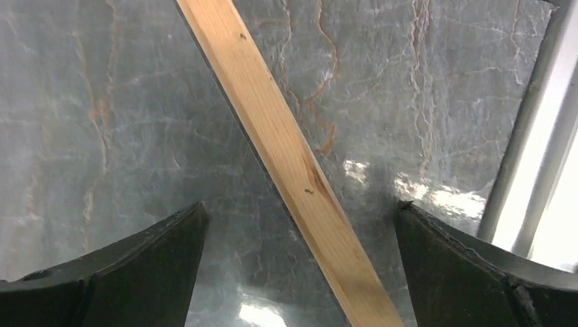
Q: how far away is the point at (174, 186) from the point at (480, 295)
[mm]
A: 125 mm
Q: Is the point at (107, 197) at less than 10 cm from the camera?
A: Nope
